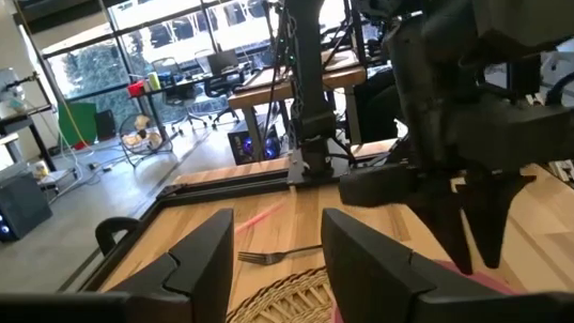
Q1. How big is the gap between the gripper tips and the dark metal fork near (263, 259), in m? Leave out the unit.
A1. 0.434

